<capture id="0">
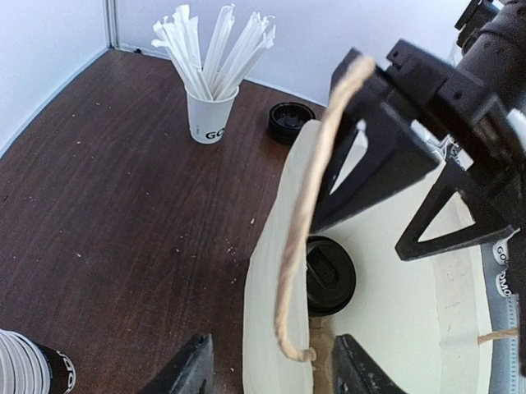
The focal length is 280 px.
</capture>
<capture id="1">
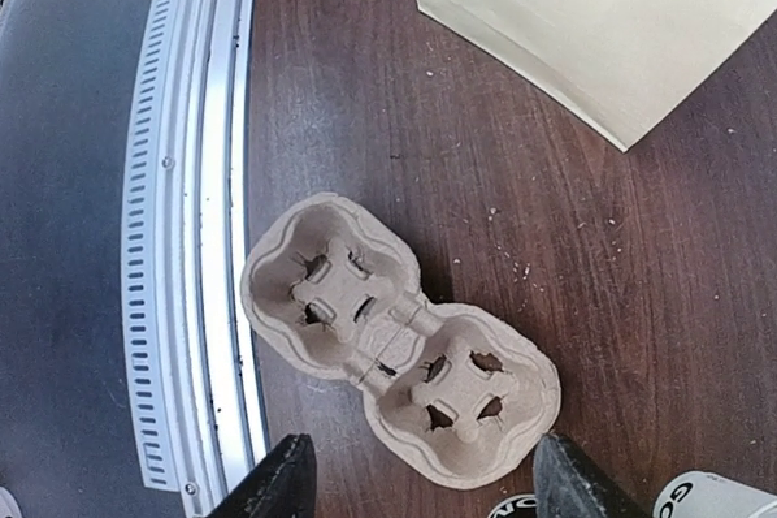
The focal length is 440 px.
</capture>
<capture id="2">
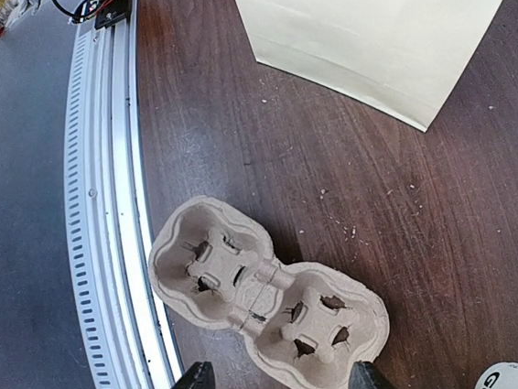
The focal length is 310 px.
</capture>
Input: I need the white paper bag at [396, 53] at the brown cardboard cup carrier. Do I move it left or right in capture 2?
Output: left
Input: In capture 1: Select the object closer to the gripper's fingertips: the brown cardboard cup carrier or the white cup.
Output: the brown cardboard cup carrier
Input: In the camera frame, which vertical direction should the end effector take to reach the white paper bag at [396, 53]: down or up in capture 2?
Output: up
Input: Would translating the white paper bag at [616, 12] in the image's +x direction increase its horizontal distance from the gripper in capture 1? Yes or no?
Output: yes
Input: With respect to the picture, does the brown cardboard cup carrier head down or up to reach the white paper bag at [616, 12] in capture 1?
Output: up
